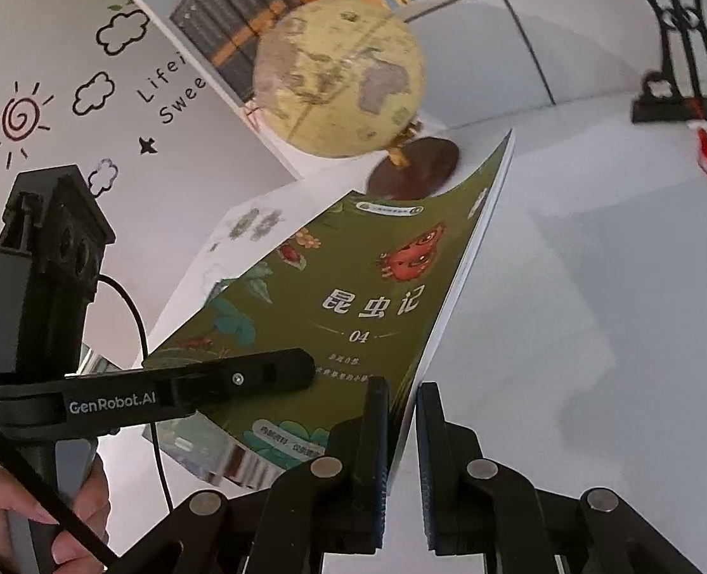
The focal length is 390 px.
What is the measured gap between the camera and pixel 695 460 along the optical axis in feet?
0.438

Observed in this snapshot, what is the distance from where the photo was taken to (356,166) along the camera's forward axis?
626 mm

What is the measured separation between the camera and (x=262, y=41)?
0.353m

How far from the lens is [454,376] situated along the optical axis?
0.908 feet

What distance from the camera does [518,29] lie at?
351 millimetres

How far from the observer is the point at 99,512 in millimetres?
148

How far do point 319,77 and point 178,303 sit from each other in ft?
1.989

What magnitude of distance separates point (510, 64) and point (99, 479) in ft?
1.780

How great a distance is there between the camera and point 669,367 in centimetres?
17.5

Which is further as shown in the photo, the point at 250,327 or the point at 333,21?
the point at 333,21

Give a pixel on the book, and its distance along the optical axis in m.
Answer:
(379, 299), 0.207 m

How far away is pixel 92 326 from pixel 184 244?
0.574 m

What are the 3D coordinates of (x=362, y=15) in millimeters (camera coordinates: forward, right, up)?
(312, 1, 261)

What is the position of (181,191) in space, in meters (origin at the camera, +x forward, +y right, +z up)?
(1.678, -0.818, 0.446)

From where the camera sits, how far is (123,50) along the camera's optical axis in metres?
1.391

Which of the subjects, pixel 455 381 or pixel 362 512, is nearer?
pixel 362 512

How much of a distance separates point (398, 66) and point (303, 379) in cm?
30.4

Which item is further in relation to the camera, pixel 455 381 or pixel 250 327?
pixel 455 381
